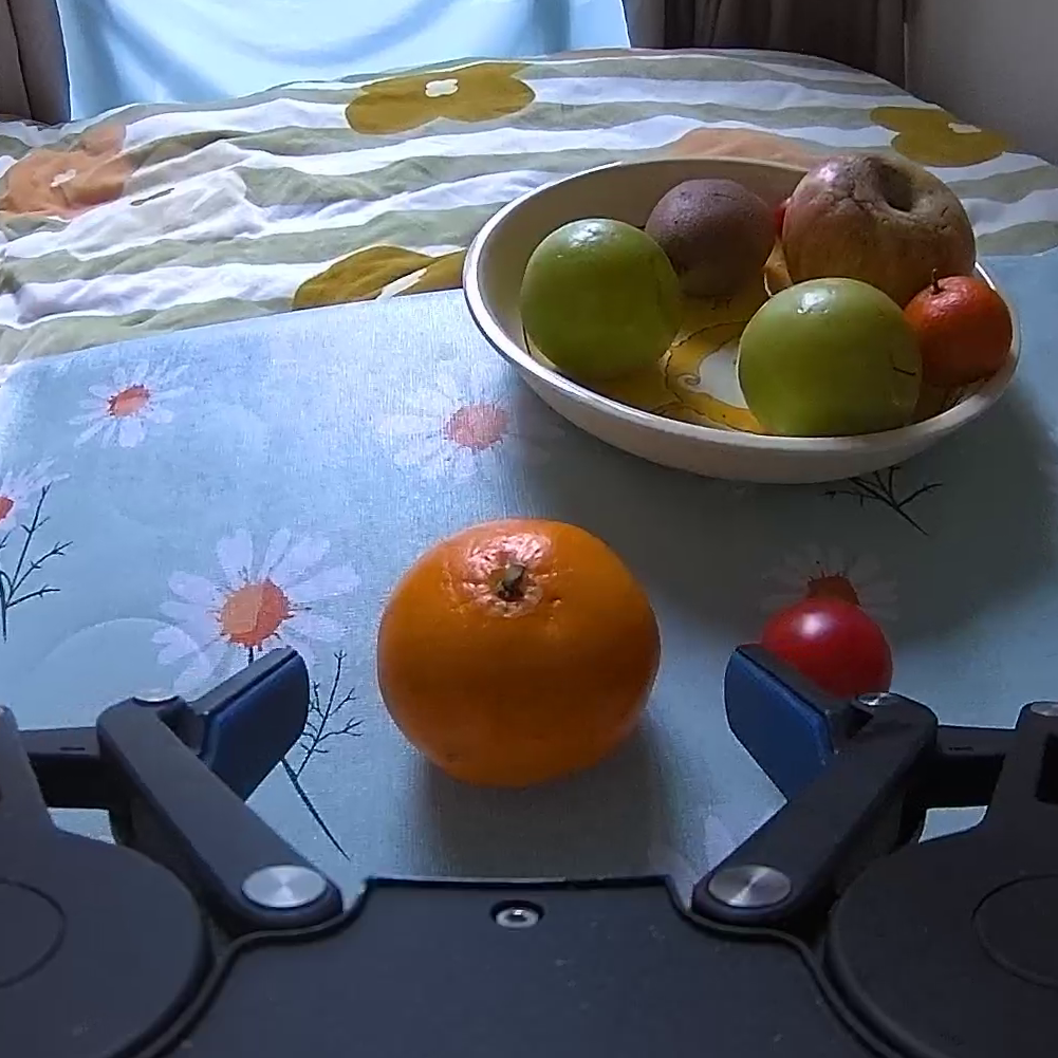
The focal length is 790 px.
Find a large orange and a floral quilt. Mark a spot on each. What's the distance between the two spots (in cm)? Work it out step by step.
Large orange: at (520, 648), depth ≈ 15.0 cm
Floral quilt: at (108, 204), depth ≈ 94.3 cm
Difference across the image ≈ 70.5 cm
Depth difference = 94.3 - 15.0 = 79.3 cm
Distance = √(difference across the image² + depth difference²) = √(70.5² + 79.3²) = 106.1 cm
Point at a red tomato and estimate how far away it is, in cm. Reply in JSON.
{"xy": [829, 645], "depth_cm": 16.7}
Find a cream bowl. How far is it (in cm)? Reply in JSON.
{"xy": [742, 447], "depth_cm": 19.9}
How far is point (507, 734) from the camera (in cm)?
15.1
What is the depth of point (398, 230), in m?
0.773
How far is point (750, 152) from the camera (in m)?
0.835
